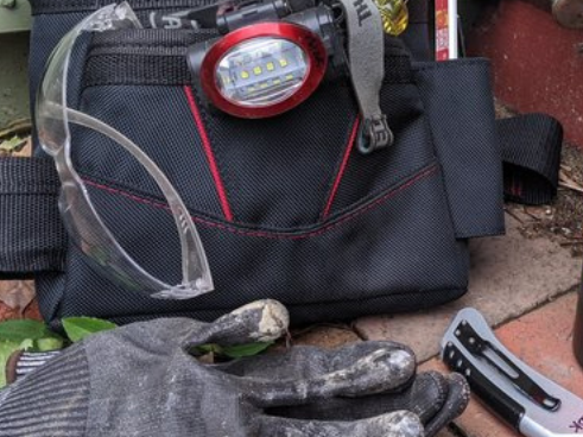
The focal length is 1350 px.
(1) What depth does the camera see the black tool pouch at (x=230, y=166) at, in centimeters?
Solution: Roughly 67.9 centimeters from the viewpoint.
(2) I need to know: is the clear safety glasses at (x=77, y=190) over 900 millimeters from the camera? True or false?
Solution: false
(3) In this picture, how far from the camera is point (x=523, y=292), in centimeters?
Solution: Estimated at 76.0 centimeters.
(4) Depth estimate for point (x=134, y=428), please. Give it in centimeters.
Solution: Somewhere near 59.2 centimeters.
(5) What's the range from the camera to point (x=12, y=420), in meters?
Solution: I'd say 0.607 meters.
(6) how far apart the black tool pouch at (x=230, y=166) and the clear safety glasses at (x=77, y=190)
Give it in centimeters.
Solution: Looks like 7.6 centimeters.
